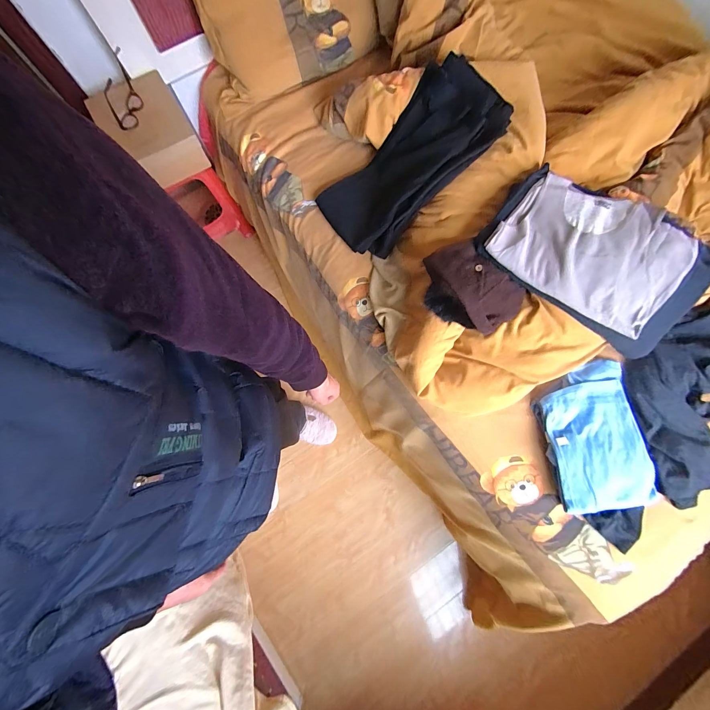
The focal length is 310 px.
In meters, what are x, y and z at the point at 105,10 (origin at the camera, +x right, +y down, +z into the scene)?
(-0.691, -0.954, 0.858)

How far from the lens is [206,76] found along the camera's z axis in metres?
0.993

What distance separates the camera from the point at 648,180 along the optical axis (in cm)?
77.8

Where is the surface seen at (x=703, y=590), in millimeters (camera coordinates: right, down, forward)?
(1292, 874, 1150)

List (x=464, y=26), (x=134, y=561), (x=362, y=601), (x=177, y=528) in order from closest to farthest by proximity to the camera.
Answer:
1. (x=134, y=561)
2. (x=177, y=528)
3. (x=464, y=26)
4. (x=362, y=601)

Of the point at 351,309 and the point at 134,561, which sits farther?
the point at 351,309

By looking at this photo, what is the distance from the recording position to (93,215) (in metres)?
0.123

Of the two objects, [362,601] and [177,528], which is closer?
[177,528]

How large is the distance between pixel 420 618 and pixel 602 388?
38.75 inches

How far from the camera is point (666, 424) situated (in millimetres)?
722

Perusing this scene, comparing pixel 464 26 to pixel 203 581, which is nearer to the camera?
pixel 203 581

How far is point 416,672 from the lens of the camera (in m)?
1.055

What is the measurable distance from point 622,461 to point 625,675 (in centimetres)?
101.1

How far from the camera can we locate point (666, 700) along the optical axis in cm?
101.2

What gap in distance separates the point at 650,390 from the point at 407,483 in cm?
80.7

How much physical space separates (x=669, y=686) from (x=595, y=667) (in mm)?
201

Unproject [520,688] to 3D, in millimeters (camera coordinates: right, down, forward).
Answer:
(594, 1201, 1115)

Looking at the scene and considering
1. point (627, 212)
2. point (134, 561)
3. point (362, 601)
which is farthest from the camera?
point (362, 601)

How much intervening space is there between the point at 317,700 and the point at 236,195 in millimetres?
1839

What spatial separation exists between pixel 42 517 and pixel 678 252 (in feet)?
3.317

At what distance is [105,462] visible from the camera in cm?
14.5

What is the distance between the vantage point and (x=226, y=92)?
0.974 meters

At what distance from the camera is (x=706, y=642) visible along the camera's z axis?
1066mm
